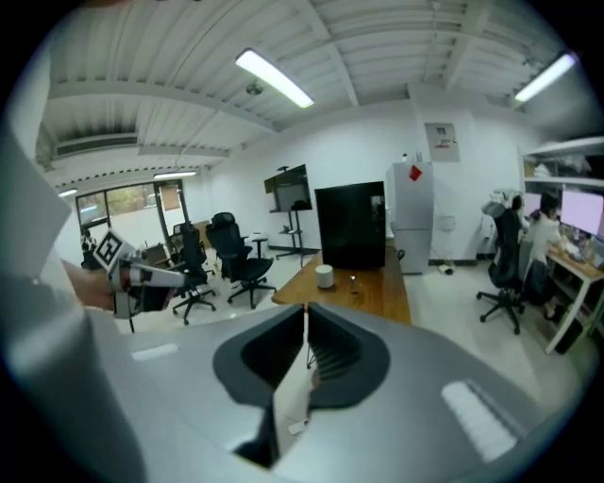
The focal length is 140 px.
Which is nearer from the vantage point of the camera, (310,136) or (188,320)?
(188,320)

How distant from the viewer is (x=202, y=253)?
2.29 m

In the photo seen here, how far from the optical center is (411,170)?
1382 millimetres

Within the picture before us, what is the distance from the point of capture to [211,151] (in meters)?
3.05

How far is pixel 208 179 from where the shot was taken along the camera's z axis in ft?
13.80

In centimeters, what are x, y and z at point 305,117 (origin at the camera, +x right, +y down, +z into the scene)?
(2.5, -234.1, 227.8)

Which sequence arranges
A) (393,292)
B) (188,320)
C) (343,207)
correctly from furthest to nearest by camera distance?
(188,320) → (343,207) → (393,292)

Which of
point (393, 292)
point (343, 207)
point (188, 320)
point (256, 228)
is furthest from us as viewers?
point (256, 228)

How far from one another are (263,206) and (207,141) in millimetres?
2130

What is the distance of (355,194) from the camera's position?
69.4 centimetres

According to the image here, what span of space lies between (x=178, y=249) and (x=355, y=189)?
98.57 inches

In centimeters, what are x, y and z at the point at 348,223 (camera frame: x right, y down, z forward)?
(24.4, -7.9, 75.2)

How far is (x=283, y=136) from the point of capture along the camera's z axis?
2598mm

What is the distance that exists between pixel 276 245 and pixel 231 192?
6.968 ft

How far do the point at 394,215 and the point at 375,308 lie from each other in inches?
60.74

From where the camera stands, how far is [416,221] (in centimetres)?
152.4

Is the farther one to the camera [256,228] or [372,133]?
[256,228]

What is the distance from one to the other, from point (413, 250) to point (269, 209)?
9.079ft

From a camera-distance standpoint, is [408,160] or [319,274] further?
[408,160]

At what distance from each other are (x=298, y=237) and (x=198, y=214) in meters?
4.05

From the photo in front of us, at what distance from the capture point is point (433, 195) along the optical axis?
4.510 ft

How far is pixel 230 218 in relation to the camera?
176.0cm

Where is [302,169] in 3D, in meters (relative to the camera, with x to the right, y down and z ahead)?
(-0.023, -1.032, 2.023)
